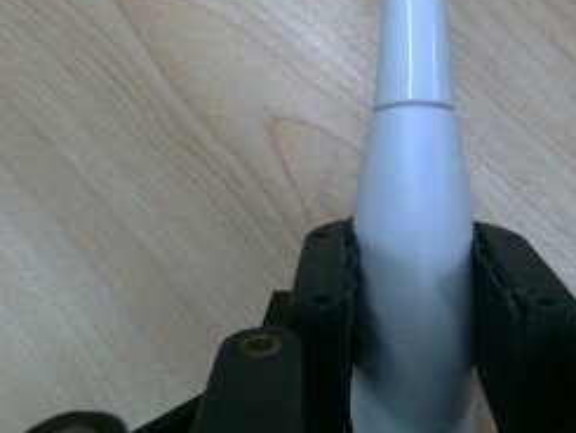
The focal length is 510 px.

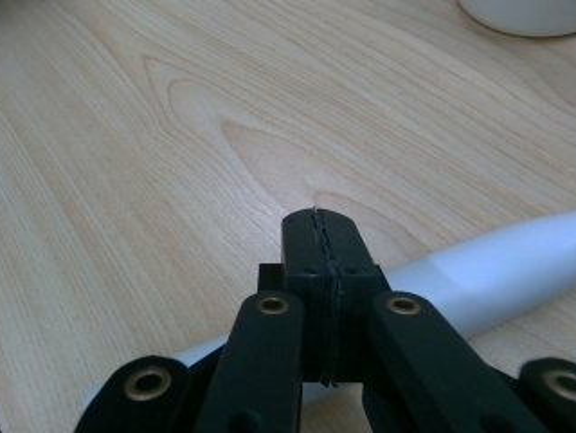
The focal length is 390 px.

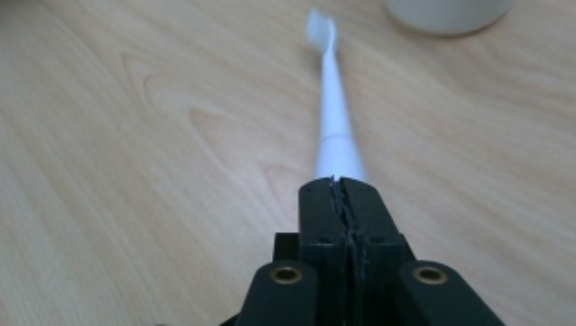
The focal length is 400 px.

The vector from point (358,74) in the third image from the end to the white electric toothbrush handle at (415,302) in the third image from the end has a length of 0.063 m.
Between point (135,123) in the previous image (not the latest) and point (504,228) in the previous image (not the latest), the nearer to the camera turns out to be point (504,228) in the previous image (not the latest).
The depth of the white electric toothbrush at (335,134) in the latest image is 0.179 m.
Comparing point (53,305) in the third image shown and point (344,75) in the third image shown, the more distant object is point (344,75) in the third image shown.
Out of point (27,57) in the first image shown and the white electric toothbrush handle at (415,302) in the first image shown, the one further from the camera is point (27,57) in the first image shown.
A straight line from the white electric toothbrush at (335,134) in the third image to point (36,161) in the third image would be 0.157 m long.
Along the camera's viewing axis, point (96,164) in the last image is 0.203 m out.
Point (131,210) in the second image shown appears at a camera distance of 0.158 m.
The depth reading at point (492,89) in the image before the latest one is 0.159 m.
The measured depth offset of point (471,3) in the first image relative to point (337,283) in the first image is 0.041 m.
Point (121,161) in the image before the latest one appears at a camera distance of 0.172 m.
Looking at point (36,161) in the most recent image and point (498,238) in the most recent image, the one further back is point (36,161) in the most recent image.
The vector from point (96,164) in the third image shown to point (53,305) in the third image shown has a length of 0.070 m.
